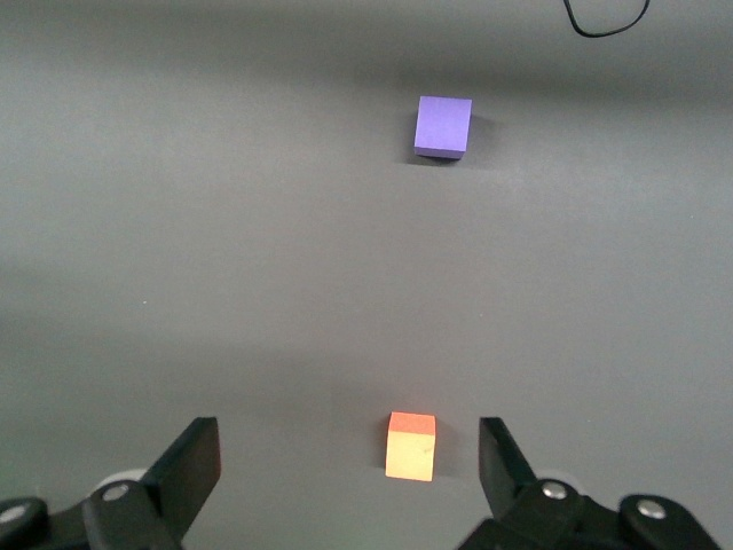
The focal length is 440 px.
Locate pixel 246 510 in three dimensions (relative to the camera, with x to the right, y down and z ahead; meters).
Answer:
(-0.187, 0.356, 0.669)

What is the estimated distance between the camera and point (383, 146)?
59.2 cm

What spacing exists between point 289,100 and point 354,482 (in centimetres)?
54.9

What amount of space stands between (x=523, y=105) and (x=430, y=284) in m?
0.260

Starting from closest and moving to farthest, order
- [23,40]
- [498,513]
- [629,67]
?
1. [498,513]
2. [629,67]
3. [23,40]

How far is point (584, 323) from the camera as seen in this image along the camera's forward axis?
58.1cm

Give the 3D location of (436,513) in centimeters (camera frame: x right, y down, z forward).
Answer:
(9.6, 34.0, 63.2)

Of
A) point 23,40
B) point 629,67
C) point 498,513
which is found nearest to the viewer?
point 498,513

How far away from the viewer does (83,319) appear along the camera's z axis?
0.673m

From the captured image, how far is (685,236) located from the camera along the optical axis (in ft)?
1.822

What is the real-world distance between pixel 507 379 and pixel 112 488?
1.833 ft

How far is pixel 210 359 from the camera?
2.142 feet

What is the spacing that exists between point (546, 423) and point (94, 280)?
688mm

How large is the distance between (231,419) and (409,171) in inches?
17.43

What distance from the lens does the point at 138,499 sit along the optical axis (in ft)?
0.352

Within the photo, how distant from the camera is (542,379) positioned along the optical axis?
59.5 centimetres

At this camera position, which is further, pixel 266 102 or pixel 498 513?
pixel 266 102

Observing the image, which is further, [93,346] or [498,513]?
[93,346]

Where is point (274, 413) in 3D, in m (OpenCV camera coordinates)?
(-0.140, 0.200, 0.648)

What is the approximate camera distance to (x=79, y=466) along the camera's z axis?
0.698 meters

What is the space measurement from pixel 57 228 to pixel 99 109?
0.621 ft

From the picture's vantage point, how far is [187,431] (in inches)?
5.50

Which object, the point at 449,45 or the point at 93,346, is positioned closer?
the point at 449,45
